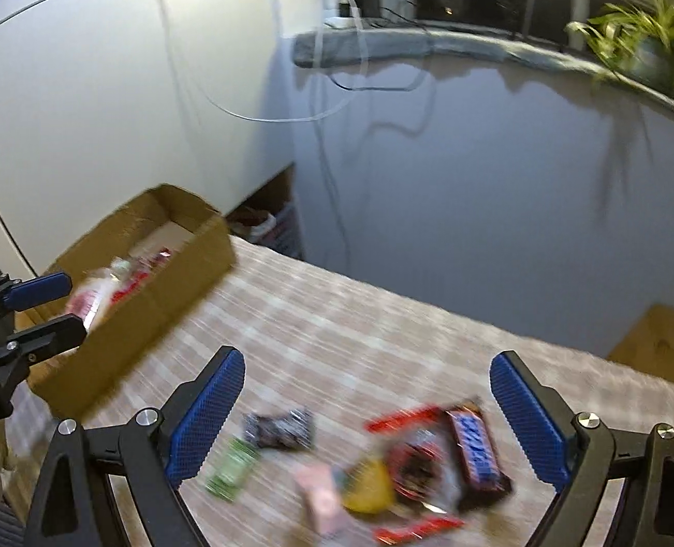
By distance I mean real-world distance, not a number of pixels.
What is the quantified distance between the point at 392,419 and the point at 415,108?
0.547m

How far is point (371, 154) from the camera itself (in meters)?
0.656

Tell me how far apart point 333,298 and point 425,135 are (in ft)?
1.432

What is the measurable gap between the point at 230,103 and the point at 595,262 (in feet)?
2.681

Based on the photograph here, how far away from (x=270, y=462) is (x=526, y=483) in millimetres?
174

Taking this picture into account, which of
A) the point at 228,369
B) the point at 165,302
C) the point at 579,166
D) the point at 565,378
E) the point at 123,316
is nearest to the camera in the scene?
the point at 228,369

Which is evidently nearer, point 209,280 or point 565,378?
point 565,378

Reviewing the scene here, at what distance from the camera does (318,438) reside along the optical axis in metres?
0.198

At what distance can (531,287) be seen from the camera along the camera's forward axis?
2.116 feet

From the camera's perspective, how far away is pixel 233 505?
0.164 m

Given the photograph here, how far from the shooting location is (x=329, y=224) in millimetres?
864

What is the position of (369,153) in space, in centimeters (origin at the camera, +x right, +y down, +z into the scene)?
(6.8, -26.0, 65.4)

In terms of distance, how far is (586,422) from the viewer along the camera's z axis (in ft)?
0.185

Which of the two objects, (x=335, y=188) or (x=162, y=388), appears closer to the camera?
(x=162, y=388)

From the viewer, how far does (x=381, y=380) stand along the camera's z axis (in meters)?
0.224

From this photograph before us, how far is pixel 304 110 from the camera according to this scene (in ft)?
2.147

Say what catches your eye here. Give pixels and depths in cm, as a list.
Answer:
- dark wrapper [280,427]: 19.6 cm
- blue chocolate bar [477,454]: 15.7 cm
- green packet [231,469]: 18.0 cm

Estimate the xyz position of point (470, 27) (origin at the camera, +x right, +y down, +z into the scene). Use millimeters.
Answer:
(496, -960, 883)
